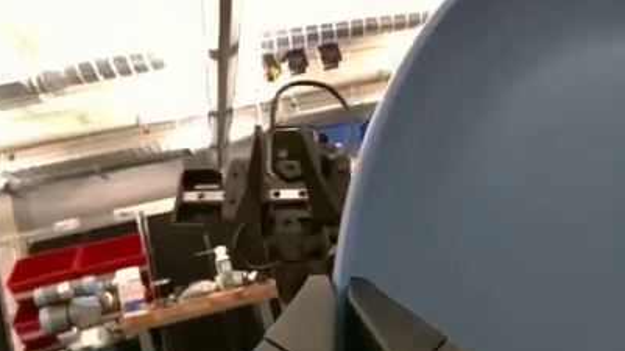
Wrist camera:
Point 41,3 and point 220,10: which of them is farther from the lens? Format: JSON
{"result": "point 41,3"}

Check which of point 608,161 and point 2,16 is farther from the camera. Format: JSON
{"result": "point 2,16"}

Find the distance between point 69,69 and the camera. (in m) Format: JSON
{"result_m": 3.50}

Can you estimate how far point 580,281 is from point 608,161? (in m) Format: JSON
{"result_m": 0.04}

